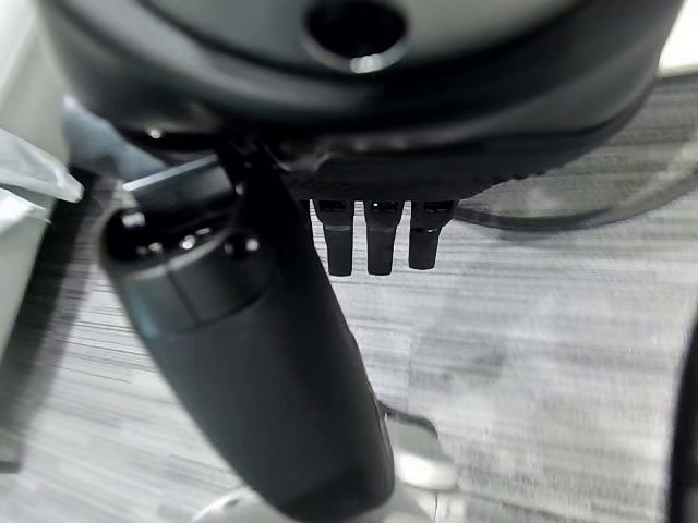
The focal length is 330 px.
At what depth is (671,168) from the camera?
20.75 inches

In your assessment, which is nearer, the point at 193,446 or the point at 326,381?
the point at 326,381

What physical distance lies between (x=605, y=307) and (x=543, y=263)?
0.112 meters

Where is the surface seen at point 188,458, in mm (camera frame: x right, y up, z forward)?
(-367, -426, 755)

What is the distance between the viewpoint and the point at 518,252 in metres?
0.584

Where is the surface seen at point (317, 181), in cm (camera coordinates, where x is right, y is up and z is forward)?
(-0.7, 2.1, 7.7)

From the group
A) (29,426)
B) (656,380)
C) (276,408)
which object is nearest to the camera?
(276,408)

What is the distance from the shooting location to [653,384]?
0.491 metres

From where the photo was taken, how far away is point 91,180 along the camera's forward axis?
3.379ft

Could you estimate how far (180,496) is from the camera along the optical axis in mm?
747

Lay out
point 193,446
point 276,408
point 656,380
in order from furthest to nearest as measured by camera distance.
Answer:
point 193,446 > point 656,380 > point 276,408

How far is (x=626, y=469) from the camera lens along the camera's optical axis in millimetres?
487

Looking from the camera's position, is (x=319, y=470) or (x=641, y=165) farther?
(x=641, y=165)

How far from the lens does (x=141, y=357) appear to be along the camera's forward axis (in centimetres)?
85.3

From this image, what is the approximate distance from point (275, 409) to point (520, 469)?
0.620m

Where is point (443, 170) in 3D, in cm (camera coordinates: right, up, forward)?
(2.0, 2.1, 6.9)

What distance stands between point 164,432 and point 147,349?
0.908m

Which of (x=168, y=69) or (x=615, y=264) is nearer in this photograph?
(x=168, y=69)

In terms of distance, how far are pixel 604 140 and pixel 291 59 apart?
0.067 m

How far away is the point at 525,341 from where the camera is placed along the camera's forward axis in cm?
55.8

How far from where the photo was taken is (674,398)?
47.9 centimetres

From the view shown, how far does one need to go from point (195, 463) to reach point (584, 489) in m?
0.753

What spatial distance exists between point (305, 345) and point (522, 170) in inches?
2.33
